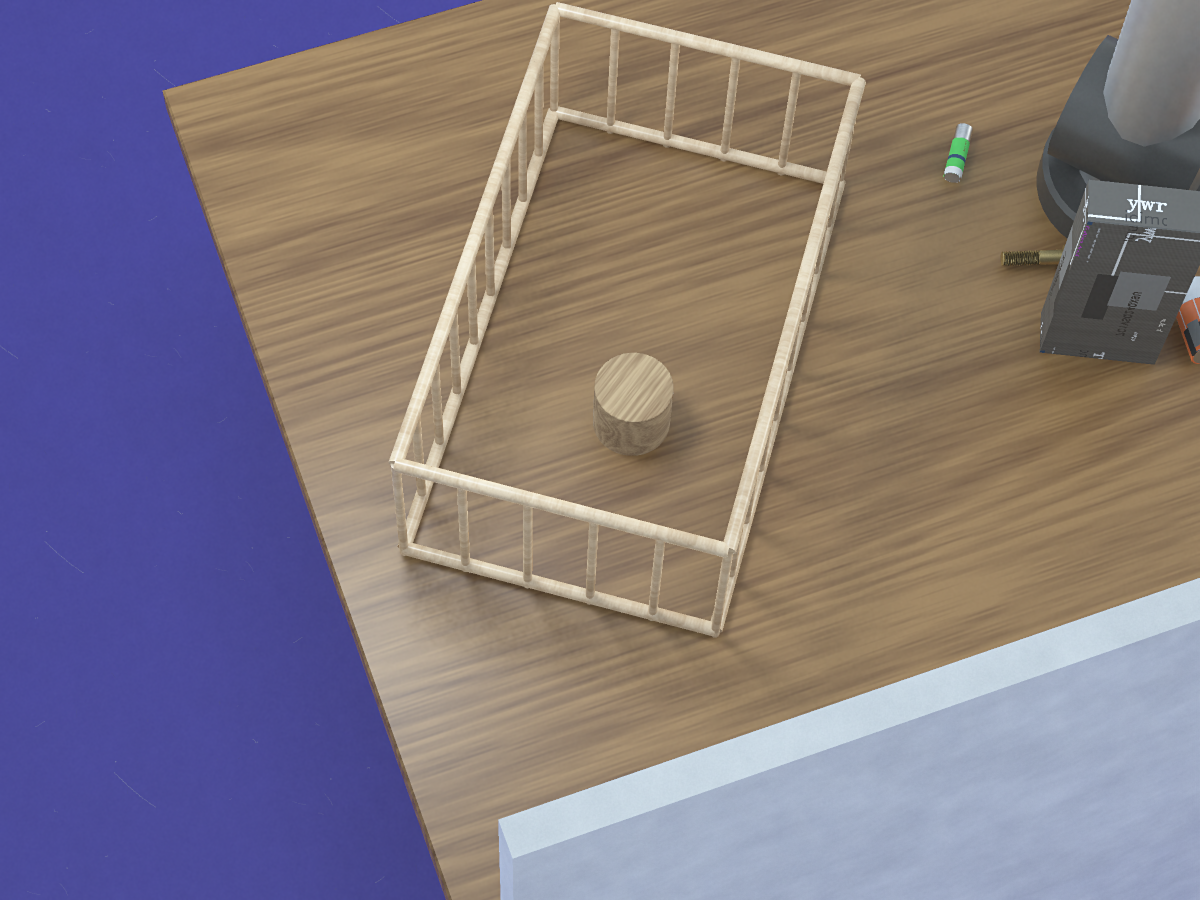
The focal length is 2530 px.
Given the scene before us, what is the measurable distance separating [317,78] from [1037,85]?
1.955ft

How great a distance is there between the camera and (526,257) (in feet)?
6.601

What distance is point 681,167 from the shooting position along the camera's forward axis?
6.741ft

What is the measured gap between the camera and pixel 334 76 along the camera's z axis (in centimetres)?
208.7

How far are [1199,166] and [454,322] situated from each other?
0.577 metres

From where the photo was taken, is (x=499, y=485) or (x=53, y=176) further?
(x=53, y=176)

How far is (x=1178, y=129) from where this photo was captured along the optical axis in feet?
6.257

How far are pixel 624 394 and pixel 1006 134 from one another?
425 millimetres

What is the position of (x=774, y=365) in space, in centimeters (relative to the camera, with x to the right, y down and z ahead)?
(12.4, -6.0, 180.3)

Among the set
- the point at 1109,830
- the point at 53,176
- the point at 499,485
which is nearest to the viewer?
the point at 1109,830

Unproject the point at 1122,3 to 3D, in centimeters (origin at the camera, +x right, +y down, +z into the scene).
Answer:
(44.2, -37.8, 214.1)

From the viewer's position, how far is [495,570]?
73.78 inches

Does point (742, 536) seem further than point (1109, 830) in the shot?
Yes

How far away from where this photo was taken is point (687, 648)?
1862 millimetres

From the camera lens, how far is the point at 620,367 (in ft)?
6.249

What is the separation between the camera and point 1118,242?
1.833 metres

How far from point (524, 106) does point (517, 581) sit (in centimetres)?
35.6
